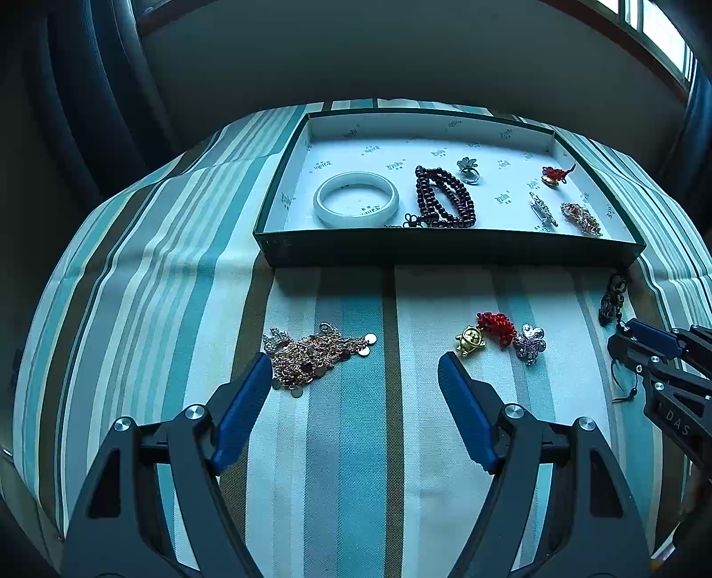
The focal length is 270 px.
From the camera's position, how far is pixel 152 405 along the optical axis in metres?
0.133

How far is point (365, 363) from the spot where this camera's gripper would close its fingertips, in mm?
19

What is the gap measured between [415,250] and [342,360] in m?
0.080

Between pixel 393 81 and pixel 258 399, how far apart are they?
2.477ft

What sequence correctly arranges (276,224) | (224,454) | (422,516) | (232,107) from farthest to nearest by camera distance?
(232,107)
(276,224)
(422,516)
(224,454)

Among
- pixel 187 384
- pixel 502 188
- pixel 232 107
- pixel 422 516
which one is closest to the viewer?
pixel 422 516

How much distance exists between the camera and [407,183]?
0.234m

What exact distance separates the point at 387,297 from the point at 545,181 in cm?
23.6

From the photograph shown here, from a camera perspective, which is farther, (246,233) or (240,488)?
(246,233)

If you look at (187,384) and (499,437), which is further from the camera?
(187,384)

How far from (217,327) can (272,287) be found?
4.7cm

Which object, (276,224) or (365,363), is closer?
(365,363)

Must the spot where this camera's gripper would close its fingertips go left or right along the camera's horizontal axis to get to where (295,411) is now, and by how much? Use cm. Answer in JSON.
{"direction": "left", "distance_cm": 3.2}

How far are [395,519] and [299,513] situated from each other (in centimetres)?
4.9

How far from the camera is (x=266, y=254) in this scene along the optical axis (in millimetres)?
175

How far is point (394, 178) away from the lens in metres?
0.238

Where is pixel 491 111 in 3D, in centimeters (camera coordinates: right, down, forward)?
(26.5, -34.0, 39.9)

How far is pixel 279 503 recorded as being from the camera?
104 mm

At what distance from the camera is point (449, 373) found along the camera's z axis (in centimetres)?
10.0

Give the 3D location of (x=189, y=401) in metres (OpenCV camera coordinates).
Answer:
(-0.103, 0.071, 0.136)

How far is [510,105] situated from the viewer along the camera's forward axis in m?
0.563

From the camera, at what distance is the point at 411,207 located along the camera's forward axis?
21.3 centimetres

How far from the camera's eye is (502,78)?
1.636 ft

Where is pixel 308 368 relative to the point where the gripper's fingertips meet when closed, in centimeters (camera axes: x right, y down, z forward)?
(-2.5, 1.0, 1.3)

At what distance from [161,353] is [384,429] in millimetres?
158

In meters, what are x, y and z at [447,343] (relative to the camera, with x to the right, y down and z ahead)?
(0.054, 0.033, 0.150)

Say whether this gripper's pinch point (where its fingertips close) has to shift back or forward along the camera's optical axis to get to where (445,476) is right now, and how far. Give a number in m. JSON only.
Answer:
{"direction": "back", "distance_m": 0.022}
